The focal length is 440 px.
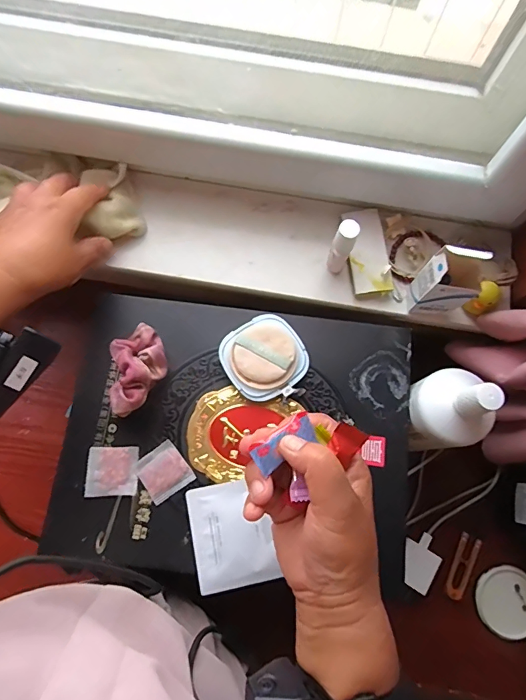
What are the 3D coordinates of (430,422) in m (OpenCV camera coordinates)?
(0.147, 0.063, 0.384)

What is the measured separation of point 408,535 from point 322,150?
1.334 feet

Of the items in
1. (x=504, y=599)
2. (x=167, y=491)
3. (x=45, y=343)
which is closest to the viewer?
(x=45, y=343)

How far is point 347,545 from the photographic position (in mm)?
249

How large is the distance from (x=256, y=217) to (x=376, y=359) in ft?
0.618

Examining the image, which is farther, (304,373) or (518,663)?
(518,663)

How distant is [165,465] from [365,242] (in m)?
0.283

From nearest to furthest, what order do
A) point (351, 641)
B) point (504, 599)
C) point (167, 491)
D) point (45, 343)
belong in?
point (351, 641)
point (45, 343)
point (167, 491)
point (504, 599)

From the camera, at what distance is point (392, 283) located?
428 mm

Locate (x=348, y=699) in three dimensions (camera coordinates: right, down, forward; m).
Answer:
(0.047, 0.193, 0.242)

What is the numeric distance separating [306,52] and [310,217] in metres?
0.146

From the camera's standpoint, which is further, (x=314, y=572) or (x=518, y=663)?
(x=518, y=663)

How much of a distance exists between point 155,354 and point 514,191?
34.4 centimetres

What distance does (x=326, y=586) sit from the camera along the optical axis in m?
0.258

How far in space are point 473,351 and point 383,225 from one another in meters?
0.157

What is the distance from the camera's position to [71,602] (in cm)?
31.3

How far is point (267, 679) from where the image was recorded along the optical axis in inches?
9.35

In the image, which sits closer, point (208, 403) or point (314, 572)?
point (314, 572)

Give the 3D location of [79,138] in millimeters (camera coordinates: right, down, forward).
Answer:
(-177, -205, 423)

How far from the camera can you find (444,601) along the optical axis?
468mm

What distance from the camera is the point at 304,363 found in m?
0.402

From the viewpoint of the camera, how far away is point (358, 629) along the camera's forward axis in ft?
0.816

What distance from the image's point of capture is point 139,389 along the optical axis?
1.213 ft
